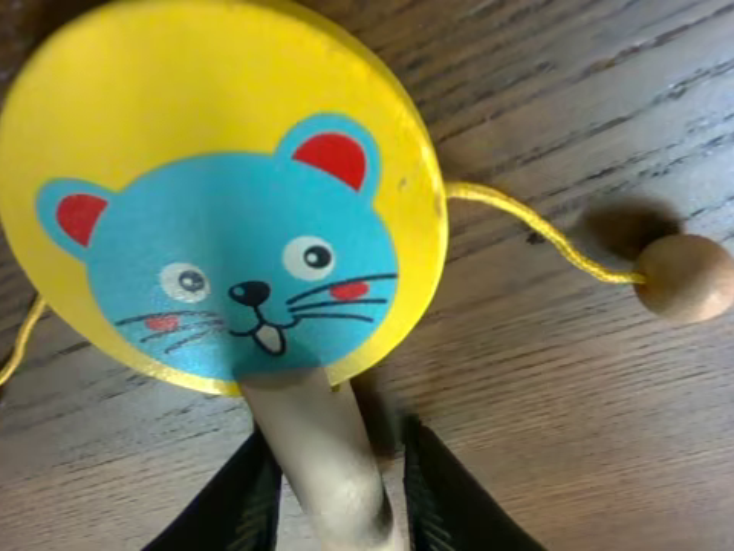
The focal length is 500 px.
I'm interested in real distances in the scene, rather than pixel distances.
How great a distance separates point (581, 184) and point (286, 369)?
0.154 ft

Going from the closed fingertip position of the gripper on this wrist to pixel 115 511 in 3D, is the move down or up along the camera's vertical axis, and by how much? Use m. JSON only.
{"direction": "down", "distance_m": 0.020}

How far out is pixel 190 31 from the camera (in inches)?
1.73

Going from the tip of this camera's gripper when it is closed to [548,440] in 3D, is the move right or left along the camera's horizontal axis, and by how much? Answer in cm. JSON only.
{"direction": "right", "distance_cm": 4.1}

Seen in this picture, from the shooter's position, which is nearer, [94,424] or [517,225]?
[517,225]

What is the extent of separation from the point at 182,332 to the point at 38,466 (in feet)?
0.21

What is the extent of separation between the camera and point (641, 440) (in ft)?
0.33

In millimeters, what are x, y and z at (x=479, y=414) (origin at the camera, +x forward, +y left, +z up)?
(94, -21, -26)

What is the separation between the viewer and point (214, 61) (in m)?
0.05

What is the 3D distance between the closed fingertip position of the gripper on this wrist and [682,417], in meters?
0.07

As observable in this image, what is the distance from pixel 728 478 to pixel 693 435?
23mm

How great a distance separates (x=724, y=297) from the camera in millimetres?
67

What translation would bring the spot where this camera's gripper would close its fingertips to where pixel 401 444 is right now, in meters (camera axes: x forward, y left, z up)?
(0.004, -0.011, 0.000)

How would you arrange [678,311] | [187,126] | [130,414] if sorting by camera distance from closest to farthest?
[187,126] < [678,311] < [130,414]

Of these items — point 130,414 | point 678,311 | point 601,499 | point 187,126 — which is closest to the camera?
point 187,126

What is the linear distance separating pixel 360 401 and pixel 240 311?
0.04 meters

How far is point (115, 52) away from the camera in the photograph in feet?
0.14

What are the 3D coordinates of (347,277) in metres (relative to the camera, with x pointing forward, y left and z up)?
(0.061, 0.002, 0.000)

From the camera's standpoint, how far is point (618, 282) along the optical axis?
7.6 centimetres

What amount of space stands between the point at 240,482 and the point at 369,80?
0.06 meters

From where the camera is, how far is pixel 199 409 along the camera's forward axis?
90 mm

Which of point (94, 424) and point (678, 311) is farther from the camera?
point (94, 424)

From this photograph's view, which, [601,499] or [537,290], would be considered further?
[601,499]

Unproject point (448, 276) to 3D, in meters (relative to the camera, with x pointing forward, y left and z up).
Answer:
(0.073, -0.012, 0.000)

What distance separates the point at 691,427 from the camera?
0.10 metres

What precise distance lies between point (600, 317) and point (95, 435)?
94 millimetres

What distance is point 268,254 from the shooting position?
0.06 metres
